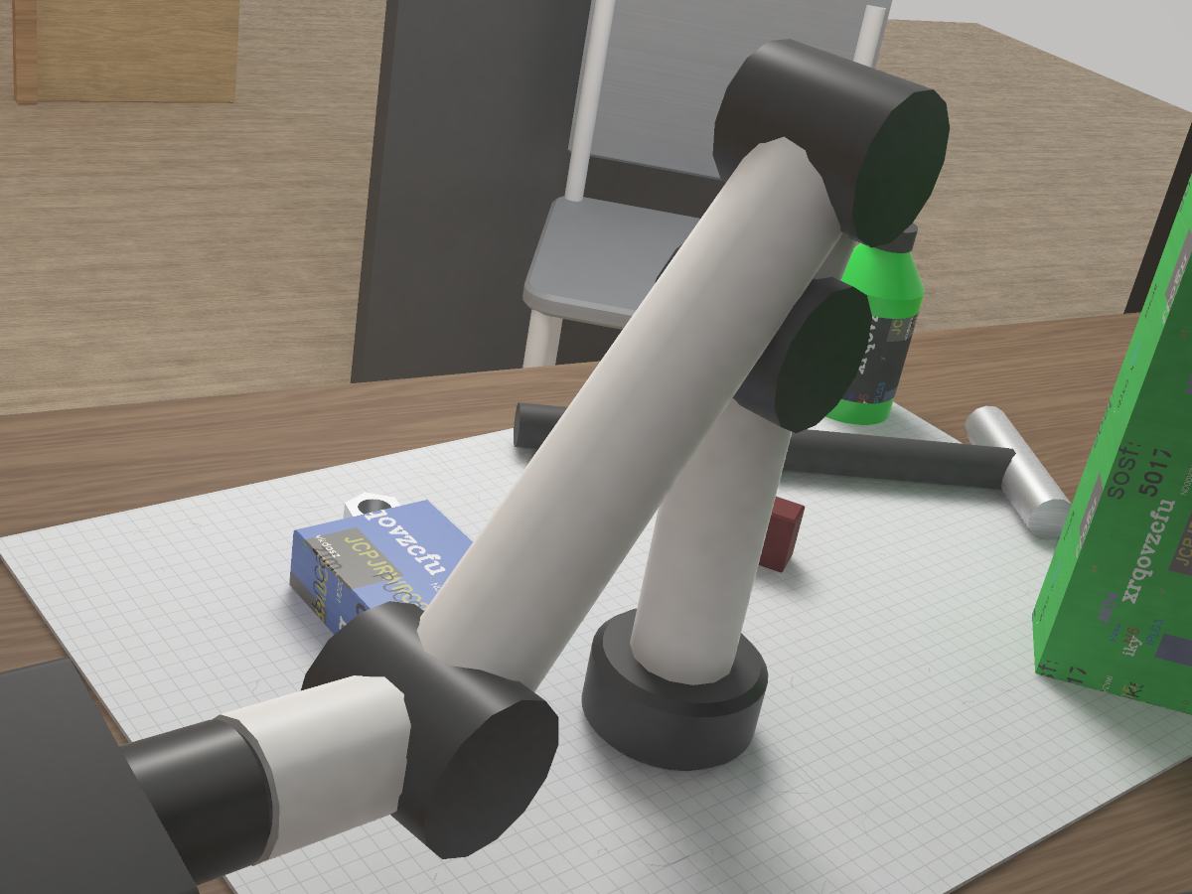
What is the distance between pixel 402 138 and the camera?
7.331 ft

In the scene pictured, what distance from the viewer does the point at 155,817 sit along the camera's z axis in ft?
1.24

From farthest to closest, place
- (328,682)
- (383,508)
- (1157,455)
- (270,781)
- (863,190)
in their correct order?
(383,508), (1157,455), (863,190), (328,682), (270,781)

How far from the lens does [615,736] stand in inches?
24.17

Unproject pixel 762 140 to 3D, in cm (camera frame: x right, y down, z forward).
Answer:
(5.8, -10.7, 52.5)

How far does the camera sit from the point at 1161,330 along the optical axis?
0.64 m

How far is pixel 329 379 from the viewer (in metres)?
2.65

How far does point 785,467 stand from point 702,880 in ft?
1.08

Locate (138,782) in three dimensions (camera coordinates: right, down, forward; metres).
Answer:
(-0.117, 0.085, 0.385)

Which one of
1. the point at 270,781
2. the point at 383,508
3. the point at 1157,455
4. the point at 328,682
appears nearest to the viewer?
the point at 270,781

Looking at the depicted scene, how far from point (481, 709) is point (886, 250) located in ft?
1.73

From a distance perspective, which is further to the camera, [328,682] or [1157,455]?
[1157,455]

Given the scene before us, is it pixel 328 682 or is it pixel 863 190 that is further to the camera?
pixel 863 190

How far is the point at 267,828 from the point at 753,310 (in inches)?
8.88

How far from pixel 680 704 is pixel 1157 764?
9.16 inches

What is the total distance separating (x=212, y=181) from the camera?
341.3 cm

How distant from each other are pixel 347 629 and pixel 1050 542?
490 millimetres

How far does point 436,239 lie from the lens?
7.703 ft

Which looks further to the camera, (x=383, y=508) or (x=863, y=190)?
(x=383, y=508)

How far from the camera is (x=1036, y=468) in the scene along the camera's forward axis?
857mm

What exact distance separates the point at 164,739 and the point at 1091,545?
0.44m

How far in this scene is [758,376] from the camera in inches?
20.82

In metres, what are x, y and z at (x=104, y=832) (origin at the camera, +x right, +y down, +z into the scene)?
(-0.120, 0.095, 0.370)
